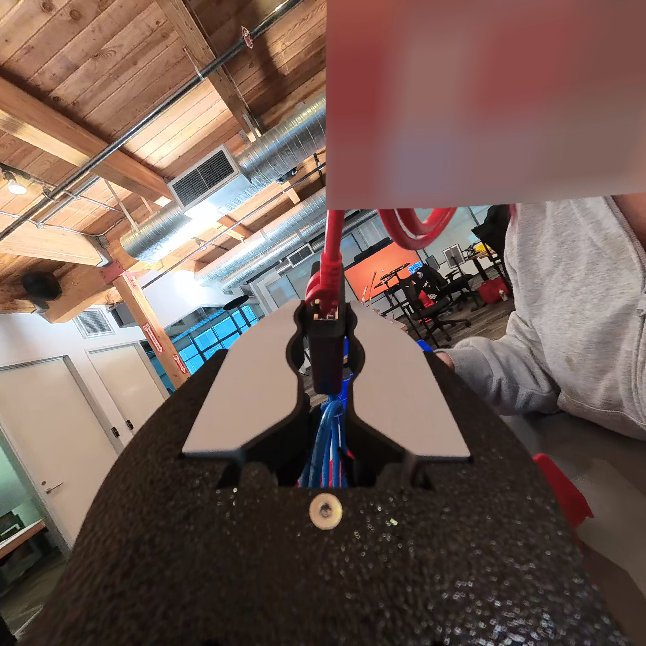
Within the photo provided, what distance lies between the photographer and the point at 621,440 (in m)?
0.309

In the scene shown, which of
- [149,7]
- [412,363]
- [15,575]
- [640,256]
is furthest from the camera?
[15,575]

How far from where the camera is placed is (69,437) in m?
3.361

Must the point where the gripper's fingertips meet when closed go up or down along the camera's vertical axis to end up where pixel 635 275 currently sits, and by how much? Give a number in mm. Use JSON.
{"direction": "up", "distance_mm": 32}

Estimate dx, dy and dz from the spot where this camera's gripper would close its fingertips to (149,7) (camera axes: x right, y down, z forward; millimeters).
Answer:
(-1182, -2137, 1703)

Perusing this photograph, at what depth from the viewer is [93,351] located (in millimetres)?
4116

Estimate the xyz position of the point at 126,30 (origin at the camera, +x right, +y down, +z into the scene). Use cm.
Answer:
(-137.2, -204.3, 189.0)

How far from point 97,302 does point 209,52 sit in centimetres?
430.3

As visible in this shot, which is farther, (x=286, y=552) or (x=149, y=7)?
(x=149, y=7)

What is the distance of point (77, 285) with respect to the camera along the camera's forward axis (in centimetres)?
368.7

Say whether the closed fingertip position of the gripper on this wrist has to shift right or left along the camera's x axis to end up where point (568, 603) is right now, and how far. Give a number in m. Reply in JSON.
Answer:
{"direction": "right", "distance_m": 0.037}

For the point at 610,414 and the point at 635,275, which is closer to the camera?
the point at 635,275

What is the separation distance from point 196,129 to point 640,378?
3755 millimetres

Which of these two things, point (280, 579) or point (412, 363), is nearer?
point (280, 579)

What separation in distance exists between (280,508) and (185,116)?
3.615 m

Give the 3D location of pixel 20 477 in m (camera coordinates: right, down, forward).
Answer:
(-3.164, 1.621, 2.836)

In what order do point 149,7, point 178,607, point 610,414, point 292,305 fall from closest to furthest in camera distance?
point 178,607 < point 292,305 < point 610,414 < point 149,7

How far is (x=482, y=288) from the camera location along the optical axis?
3.889 metres

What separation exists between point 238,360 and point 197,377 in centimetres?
1.3

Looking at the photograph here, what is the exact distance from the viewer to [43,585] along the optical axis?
2.993 meters

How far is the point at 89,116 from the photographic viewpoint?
2260mm

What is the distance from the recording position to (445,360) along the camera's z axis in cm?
38.9

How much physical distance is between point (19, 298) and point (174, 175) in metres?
2.605

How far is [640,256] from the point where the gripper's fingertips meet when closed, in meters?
0.283

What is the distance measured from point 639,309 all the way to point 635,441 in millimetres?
179

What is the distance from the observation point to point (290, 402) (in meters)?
0.075

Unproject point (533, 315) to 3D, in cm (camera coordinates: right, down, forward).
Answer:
(28.8, -1.0, 37.1)
